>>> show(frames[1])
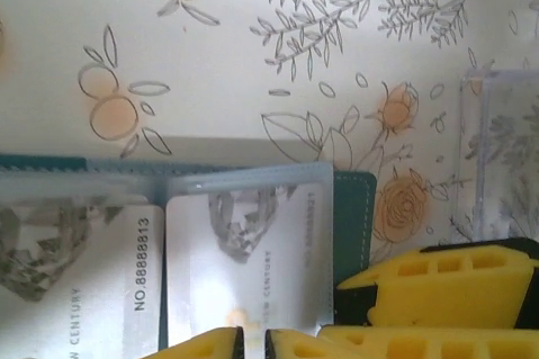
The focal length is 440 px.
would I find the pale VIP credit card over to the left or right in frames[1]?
Left.
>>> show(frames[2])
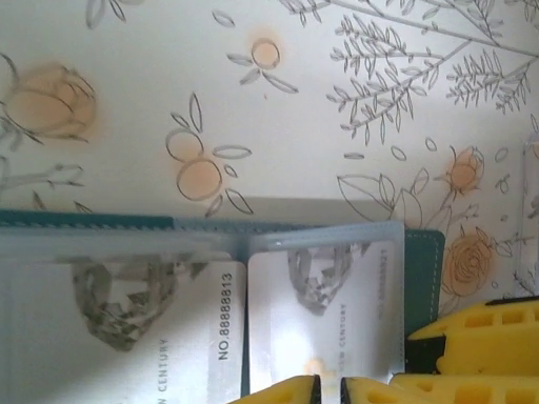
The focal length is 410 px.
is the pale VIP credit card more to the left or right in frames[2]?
Left.
